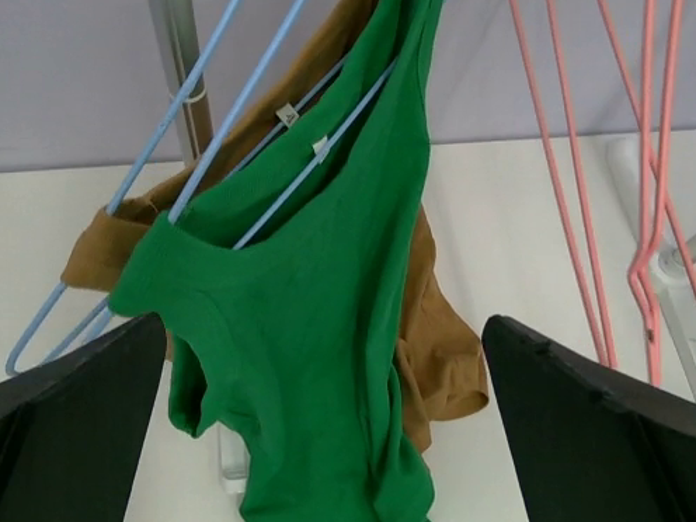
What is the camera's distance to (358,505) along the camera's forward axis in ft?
1.63

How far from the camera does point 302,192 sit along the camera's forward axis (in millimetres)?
331

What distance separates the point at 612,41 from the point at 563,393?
1.999 feet

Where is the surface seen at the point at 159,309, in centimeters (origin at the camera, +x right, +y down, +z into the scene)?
(-8.6, 2.2, 24.7)

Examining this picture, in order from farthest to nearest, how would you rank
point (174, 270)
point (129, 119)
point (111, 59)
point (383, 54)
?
point (129, 119) > point (111, 59) > point (383, 54) > point (174, 270)

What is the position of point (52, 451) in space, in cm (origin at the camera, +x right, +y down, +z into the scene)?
(-4.8, 3.1, 8.8)

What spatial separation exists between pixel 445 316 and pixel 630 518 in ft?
1.73

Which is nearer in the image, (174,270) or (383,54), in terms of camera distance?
(174,270)

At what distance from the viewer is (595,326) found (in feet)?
2.00

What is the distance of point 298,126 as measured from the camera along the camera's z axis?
299 mm

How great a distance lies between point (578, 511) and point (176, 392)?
0.30 m

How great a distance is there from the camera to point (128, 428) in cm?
12.0

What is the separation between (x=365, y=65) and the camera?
32.8 cm

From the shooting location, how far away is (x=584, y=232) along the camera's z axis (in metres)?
0.68

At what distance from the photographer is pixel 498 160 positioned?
715mm

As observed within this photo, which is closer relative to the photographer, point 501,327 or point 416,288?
point 501,327

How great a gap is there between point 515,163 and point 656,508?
68.7cm

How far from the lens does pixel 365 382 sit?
478 millimetres

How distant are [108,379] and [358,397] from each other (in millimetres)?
409

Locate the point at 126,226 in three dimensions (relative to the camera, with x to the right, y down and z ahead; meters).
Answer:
(-0.102, -0.016, 0.250)

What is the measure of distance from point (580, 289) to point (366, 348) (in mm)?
311

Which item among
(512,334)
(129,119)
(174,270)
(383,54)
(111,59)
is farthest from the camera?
(129,119)

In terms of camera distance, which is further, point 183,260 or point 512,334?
point 183,260
